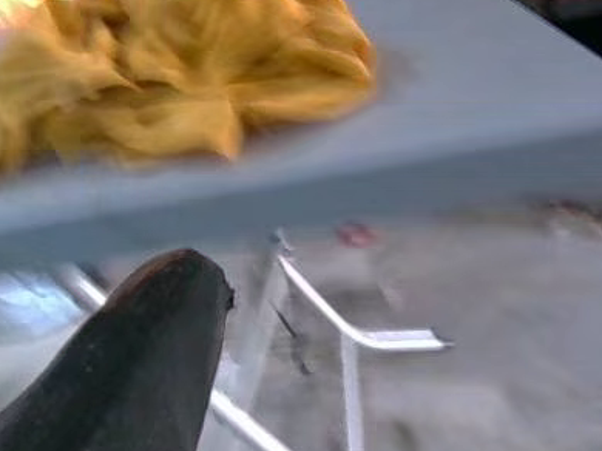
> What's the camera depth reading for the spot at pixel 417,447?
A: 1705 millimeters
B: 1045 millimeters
B
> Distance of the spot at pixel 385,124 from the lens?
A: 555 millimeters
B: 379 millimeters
B
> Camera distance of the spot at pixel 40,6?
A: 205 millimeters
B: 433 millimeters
B
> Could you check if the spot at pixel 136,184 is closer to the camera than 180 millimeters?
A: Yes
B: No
B
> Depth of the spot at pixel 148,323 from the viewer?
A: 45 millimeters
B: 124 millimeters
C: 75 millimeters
C
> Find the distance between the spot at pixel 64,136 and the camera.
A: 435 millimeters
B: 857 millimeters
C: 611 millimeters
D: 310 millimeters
A
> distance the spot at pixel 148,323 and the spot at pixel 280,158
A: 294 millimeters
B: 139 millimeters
A
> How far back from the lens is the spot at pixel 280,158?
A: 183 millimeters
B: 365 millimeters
B
